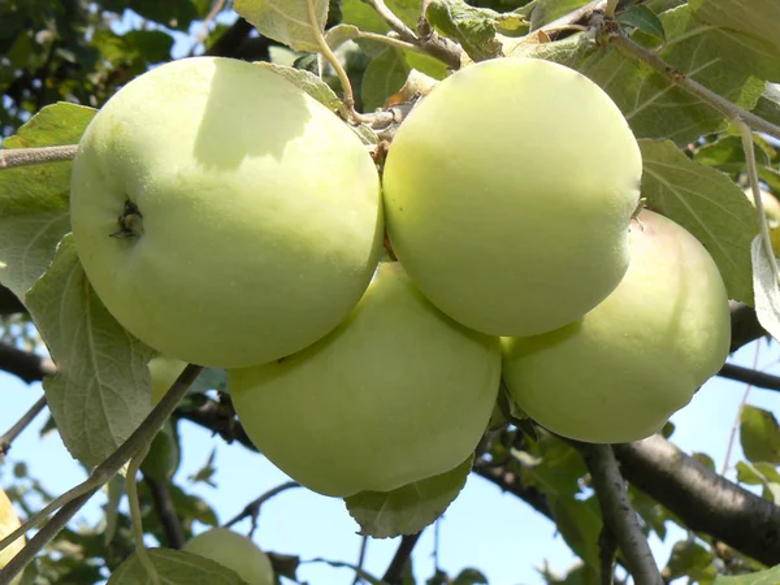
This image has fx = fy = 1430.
How much distance separates the camera from the yellow-green apple near 224,213?
34.7 cm

Camera-to-apple cluster near 415,328 range?
37.8 cm

Is the separation between the spot at pixel 481,299 and the camera under 70 cm? Write 1 for yes and 0 for no.
1

Depth to the spot at pixel 378,473, please.
38.6 cm

Measure the spot at pixel 229,311 to the spot at pixel 378,473, straight line.
6.7 cm

Work out how far the spot at pixel 679,265 is from the camera's viewpoint.
38.6 cm

Estimate the distance between the camera and the spot at pixel 229,311.
35.1 cm

Let me check the distance from the apple cluster near 415,328 to the yellow-green apple near 224,213.
6.3 cm

